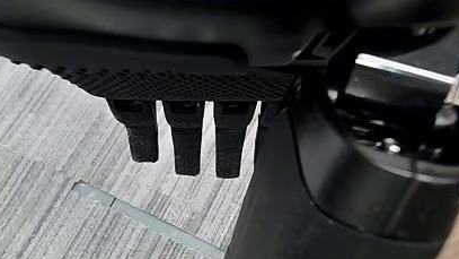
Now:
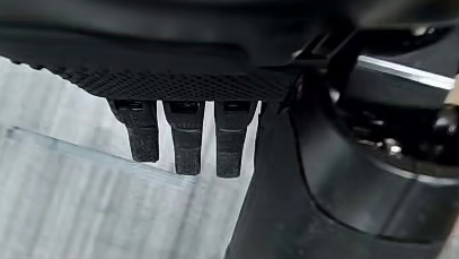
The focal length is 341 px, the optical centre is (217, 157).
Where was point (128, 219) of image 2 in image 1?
out of view
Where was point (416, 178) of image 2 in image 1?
on the gripper
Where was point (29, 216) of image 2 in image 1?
out of view
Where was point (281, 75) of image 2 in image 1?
on the gripper
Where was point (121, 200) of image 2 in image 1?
out of view
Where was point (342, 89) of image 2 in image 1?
on the gripper
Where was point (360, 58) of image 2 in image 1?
on the gripper
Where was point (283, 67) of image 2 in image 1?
on the gripper
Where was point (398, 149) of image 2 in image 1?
on the gripper
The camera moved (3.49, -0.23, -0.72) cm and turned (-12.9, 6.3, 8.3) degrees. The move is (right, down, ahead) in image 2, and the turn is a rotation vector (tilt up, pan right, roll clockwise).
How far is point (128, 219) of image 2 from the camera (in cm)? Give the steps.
Match in image 1: out of view, so can't triangulate
Depth by eye ≈ 58.7 cm
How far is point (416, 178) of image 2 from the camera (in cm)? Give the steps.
Match in image 1: it moves with the camera, so can't triangulate
Depth by eye ≈ 4.7 cm
